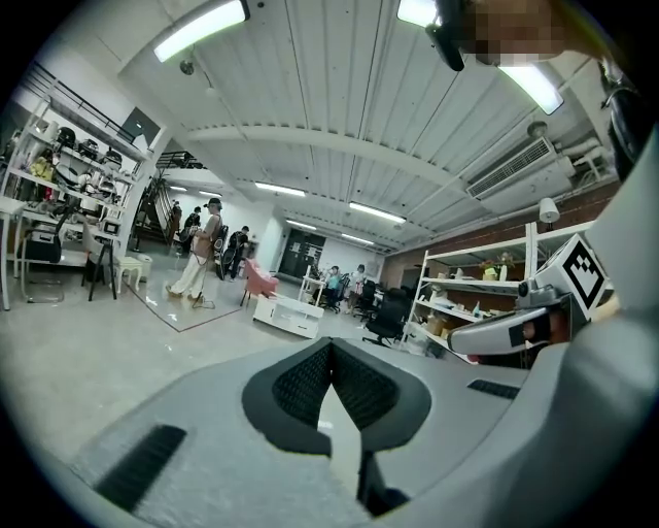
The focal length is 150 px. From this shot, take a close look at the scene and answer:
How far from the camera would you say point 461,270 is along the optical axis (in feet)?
6.594

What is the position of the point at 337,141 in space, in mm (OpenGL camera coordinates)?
(108, 1612, -1811)

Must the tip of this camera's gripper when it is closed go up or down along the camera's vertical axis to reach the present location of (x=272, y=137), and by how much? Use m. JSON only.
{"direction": "up", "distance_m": 1.891}

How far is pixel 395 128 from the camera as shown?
147.2 cm

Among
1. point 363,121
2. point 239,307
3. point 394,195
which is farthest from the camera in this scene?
point 394,195

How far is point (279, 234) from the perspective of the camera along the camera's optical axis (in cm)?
529.3

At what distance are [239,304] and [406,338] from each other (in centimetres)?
324.9

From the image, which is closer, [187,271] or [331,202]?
[187,271]

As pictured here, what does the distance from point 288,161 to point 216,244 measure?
205.3 centimetres

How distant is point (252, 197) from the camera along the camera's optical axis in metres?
4.676

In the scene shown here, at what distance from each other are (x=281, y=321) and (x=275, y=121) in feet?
9.919

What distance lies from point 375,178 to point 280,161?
190.8 centimetres

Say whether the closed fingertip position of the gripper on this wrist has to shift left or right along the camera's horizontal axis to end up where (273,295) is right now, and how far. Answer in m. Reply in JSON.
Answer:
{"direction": "left", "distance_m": 0.870}

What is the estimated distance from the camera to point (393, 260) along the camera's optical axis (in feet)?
18.275

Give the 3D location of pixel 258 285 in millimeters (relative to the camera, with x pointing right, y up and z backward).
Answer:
(-1259, -437, -2639)

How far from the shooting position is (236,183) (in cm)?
394.3

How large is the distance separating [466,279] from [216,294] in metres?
4.125

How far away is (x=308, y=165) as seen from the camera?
2736mm

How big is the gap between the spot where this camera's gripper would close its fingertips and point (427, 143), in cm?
240.5

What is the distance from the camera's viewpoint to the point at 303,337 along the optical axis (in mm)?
2224

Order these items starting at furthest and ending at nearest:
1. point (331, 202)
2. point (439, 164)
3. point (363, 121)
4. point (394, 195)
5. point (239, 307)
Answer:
point (331, 202), point (394, 195), point (239, 307), point (439, 164), point (363, 121)

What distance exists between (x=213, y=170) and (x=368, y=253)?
513.0cm

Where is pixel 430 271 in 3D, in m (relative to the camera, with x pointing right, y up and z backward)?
(2.365, -0.254, -3.250)

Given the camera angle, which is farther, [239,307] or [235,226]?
[235,226]

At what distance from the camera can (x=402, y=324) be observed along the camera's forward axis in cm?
232.7

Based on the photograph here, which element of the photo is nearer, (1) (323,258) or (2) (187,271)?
(2) (187,271)

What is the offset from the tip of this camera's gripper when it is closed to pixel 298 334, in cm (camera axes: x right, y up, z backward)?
(-49.3, -109.9, -216.3)
